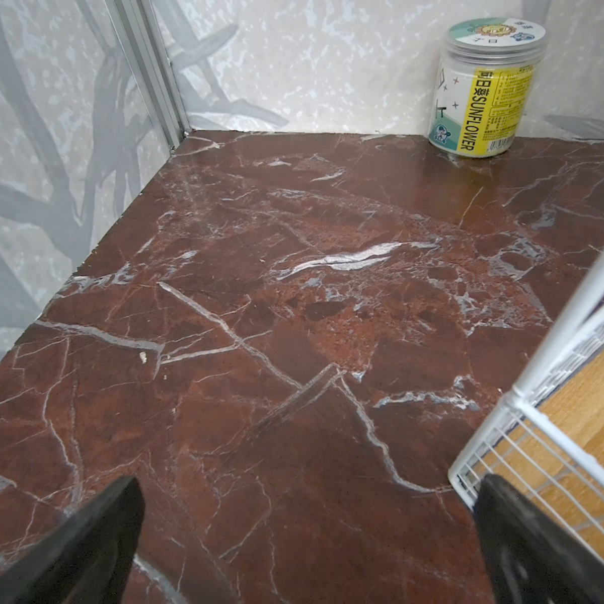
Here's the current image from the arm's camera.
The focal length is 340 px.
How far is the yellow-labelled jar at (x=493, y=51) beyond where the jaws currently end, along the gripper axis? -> 10.3 inches
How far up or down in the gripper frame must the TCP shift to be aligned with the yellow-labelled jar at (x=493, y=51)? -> 5.2 inches up
